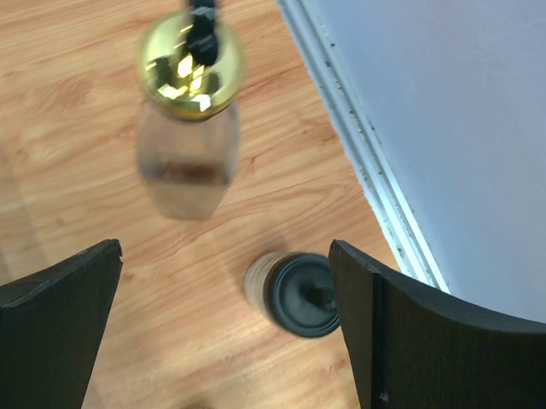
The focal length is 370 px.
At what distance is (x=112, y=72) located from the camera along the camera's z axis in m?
0.36

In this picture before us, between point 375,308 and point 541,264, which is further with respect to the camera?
point 541,264

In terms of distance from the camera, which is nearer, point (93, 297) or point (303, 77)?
point (93, 297)

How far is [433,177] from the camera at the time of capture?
42.4cm

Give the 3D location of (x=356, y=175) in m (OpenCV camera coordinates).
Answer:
(0.090, -0.031, 0.413)

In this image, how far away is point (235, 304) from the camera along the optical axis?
36.1 cm

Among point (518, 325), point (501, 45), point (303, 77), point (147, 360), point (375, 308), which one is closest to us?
point (518, 325)

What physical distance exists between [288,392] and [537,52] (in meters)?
0.35

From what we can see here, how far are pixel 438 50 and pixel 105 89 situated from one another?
1.058 feet

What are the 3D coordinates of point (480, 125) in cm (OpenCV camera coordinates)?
(18.3, -7.0, 34.2)

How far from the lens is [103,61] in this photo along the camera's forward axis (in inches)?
14.30

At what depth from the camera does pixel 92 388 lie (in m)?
0.32

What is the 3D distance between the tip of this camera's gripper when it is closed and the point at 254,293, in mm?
173

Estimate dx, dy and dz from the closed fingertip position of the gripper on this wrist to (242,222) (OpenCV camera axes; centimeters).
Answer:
(-1.1, 0.0, 22.7)

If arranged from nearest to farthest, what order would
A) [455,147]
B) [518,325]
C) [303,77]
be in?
[518,325] < [455,147] < [303,77]

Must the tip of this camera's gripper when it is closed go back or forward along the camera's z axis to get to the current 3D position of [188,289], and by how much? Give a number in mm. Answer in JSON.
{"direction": "forward", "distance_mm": 205}

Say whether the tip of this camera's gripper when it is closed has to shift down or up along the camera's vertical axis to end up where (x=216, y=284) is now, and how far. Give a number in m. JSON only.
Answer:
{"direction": "down", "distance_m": 0.060}

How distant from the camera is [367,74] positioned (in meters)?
0.45

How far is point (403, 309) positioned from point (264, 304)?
205 millimetres

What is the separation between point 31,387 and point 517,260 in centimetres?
40.9

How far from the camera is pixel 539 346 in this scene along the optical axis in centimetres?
5.1

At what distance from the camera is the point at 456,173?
0.39 meters

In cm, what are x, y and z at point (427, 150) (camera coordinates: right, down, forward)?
(16.7, -5.9, 41.3)

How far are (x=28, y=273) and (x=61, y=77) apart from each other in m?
0.20

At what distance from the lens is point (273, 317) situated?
27.0cm

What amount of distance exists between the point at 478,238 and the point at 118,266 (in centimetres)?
37.8

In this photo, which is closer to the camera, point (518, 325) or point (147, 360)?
point (518, 325)
